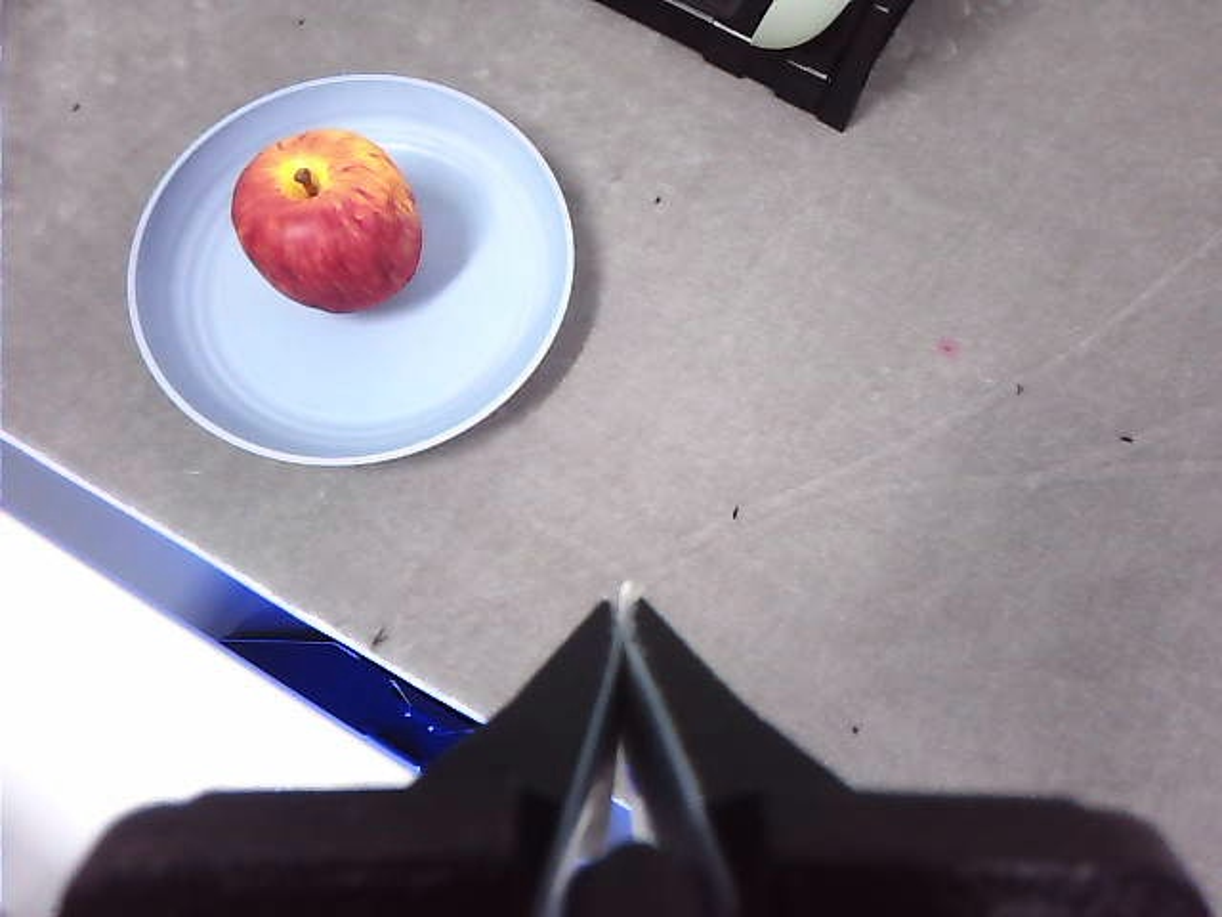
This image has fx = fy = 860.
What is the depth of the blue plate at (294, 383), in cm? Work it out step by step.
Physical span ≈ 19.6 cm
Opposite edges: (128, 270), (571, 270)
Apparent span = 571 − 128 = 443 px
Distance from the camera = focal length × physical span ÷ apparent span = 860 × 19.6 ÷ 443 = 38.0 cm
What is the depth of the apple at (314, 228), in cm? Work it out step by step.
Physical span ≈ 7.1 cm
Opposite edges: (251, 260), (408, 182)
Apparent span = √((408 − 251)² + (260 − 182)²) = 175 px
Distance from the camera = focal length × physical span ÷ apparent span = 860 × 7.1 ÷ 175 = 34.9 cm
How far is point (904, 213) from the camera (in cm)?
43.4
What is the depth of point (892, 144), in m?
0.45
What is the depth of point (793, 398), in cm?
40.3
